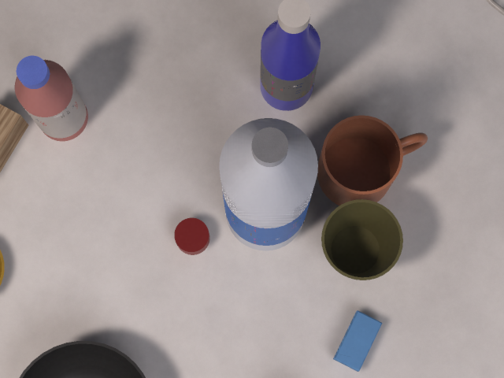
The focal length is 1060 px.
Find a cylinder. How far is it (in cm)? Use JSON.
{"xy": [191, 236], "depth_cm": 114.2}
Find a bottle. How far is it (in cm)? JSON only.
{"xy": [289, 57], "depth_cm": 103.4}
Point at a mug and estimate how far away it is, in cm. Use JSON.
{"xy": [362, 159], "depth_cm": 117.7}
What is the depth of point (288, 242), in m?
1.151
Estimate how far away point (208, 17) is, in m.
1.214
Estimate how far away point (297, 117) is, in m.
1.191
